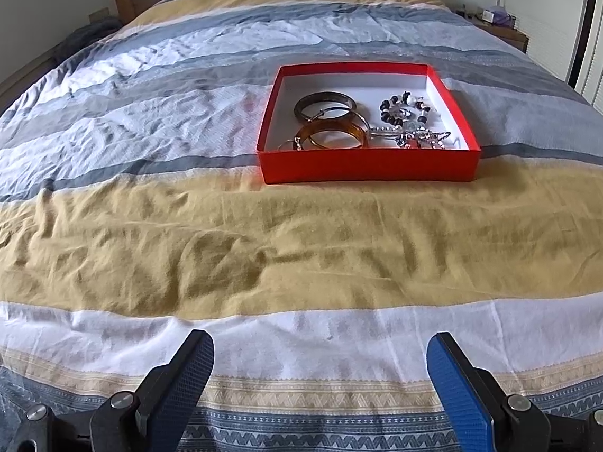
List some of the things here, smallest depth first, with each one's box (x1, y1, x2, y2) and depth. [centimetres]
1. brown bangle: [293, 118, 369, 150]; 32.0 cm
2. brown bangle: [294, 91, 357, 123]; 38.2 cm
3. red box: [257, 61, 481, 183]; 40.1 cm
4. wooden nightstand: [465, 15, 529, 53]; 125.5 cm

